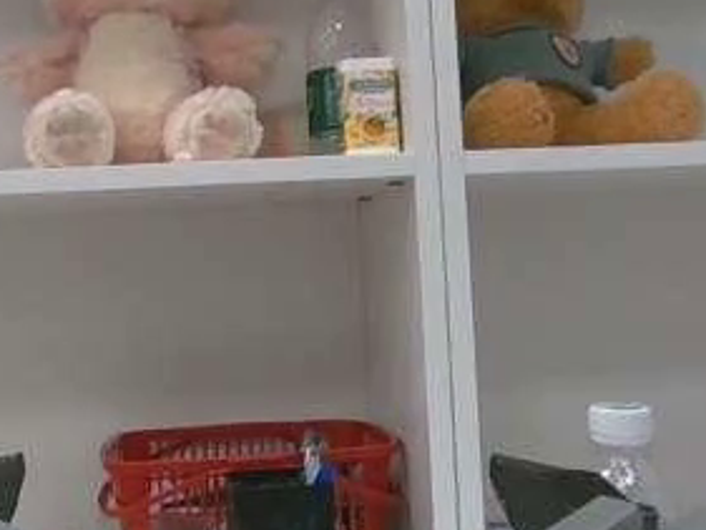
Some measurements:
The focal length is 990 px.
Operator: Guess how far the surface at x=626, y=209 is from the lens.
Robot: 40.7 inches
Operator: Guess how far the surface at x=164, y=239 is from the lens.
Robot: 37.3 inches
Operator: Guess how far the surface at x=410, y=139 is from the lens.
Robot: 30.0 inches
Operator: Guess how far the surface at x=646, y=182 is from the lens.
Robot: 36.0 inches
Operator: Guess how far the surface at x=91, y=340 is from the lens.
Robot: 36.7 inches
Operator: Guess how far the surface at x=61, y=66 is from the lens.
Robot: 32.2 inches
